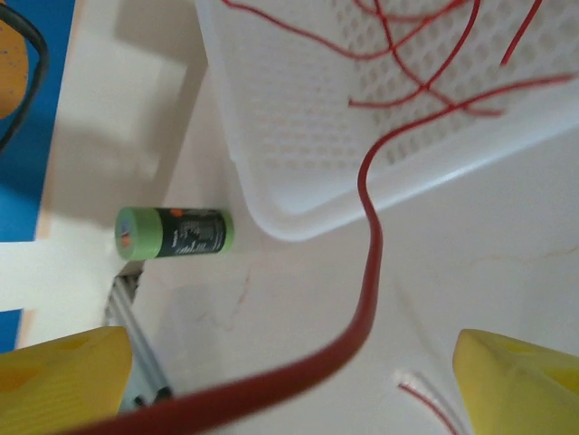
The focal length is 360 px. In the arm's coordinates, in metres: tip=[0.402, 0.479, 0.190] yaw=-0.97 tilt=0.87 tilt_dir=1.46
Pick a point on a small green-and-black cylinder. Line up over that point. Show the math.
Small green-and-black cylinder: at (174, 232)
Where the gripper would land: (476, 284)
Gap right in the picture ≈ -0.238 m
Gap up in the picture ≈ 0.032 m
Picture right, in the arm's axes = (cos(yaw), sin(yaw)) = (cos(-0.97), sin(-0.97)) = (0.565, -0.825)
Picture up, in the arm's axes = (-sin(yaw), cos(yaw)) = (0.825, 0.565)
Move = gap right × picture right + gap up × picture up = -0.238 × (0.565, -0.825) + 0.032 × (0.825, 0.565) = (-0.108, 0.214) m
New position = tip + move = (0.402, 0.479) + (-0.108, 0.214) = (0.294, 0.693) m
Length of the move = √((-0.108)² + 0.214²) = 0.240 m
Lined up before the move (within 0.02 m)? 0.240 ≥ 0.02, so no
